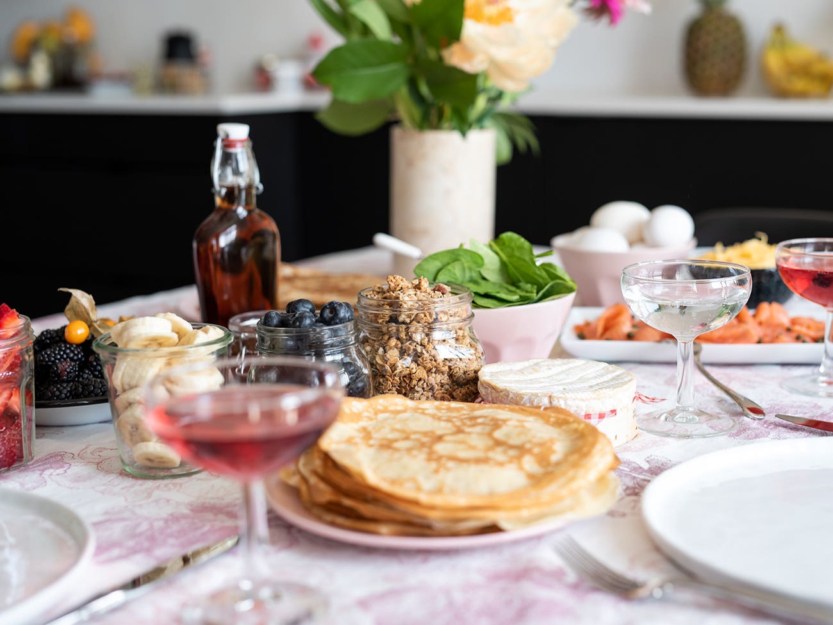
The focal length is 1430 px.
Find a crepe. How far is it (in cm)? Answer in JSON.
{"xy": [454, 467], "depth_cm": 84.5}
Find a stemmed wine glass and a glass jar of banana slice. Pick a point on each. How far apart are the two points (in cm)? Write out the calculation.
Stemmed wine glass: pixel (685, 321), depth ≈ 103.1 cm
Glass jar of banana slice: pixel (141, 366), depth ≈ 94.3 cm
Offset across the image ≈ 37.7 cm
Depth offset = 103.1 - 94.3 = 8.8 cm
Distance = √(offset across the image² + depth offset²) = √(37.7² + 8.8²) = 38.7 cm
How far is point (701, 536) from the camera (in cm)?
83.9
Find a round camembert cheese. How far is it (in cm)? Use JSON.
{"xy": [567, 390], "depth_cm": 98.7}
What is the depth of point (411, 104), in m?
1.430
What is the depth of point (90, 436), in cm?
103.6
